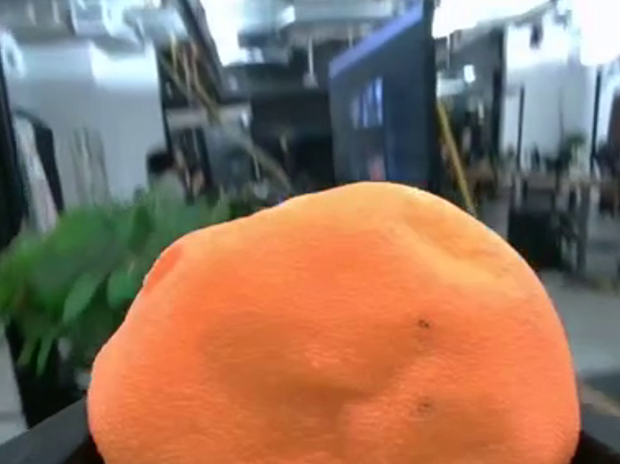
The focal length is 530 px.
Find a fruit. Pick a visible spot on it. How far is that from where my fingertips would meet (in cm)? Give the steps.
Where the fingertips would meet: at (327, 384), depth ≈ 10.9 cm
Fruit: at (338, 382), depth ≈ 6.9 cm
Forward = object depth - fingertip depth = 6.9 - 10.9 = -4.0 cm
Right of the fingertips ≈ -0.2 cm
Down from the fingertips ≈ -0.7 cm
Straight-line distance = √(forward² + right² + down²) = √((-4.0)² + (-0.2)² + (-0.7)²) = 4.1 cm
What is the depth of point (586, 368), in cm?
297.9
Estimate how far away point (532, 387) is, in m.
0.069
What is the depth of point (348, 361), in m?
0.069
